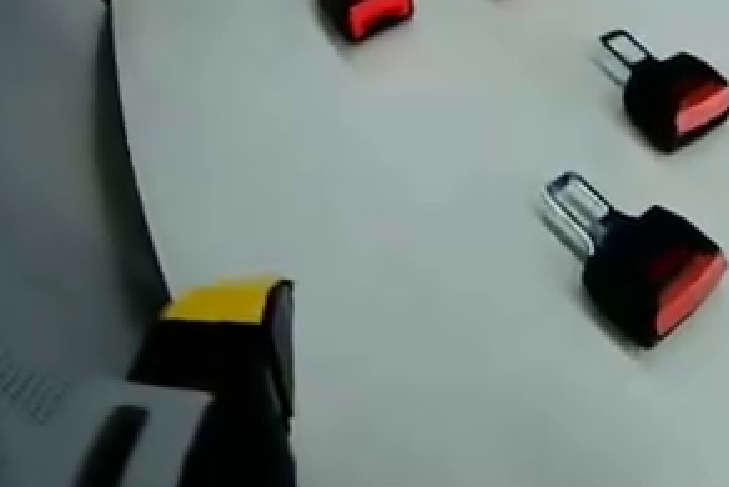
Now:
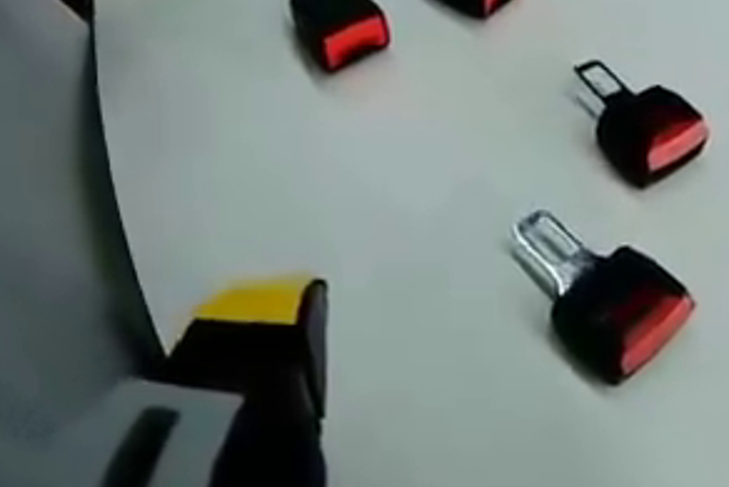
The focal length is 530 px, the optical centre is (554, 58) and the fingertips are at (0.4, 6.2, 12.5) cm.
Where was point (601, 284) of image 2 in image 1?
[633, 245]
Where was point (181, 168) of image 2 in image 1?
[199, 137]
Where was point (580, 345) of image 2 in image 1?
[611, 307]
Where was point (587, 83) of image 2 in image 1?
[613, 52]
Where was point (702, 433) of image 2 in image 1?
out of view
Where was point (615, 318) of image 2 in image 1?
[648, 277]
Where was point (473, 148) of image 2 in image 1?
[499, 114]
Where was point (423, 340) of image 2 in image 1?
[449, 305]
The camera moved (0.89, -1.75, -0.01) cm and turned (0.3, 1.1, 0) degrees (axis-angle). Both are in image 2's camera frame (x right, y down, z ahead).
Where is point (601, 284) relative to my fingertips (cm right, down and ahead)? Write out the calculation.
In image 1: (633, 245)
Lens distortion: too large to triangulate
Estimated depth ≈ 20.6 cm
Right of the camera ≈ 2.0 cm
Down from the camera ≈ 9.5 cm
Offset = (right, down, depth) − fingertips = (2.0, 9.5, 20.6) − (0.4, 6.2, 12.5) = (1.6, 3.3, 8.1) cm
Between the fingers? no
